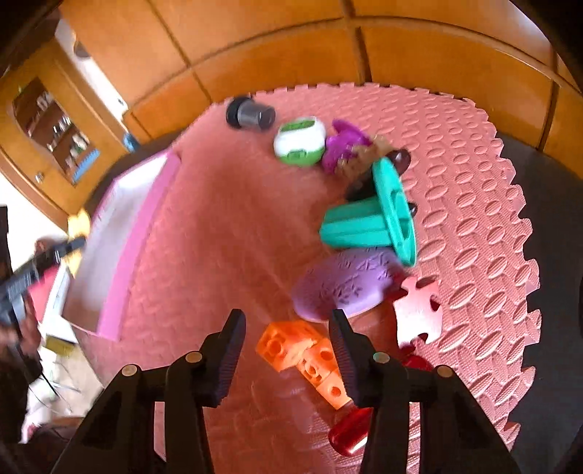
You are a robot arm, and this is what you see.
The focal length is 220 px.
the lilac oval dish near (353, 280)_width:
4.0 centimeters
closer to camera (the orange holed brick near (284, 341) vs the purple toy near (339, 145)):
The orange holed brick
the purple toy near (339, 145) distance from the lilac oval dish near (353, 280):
12.4 centimeters
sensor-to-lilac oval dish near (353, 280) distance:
12.6 centimeters
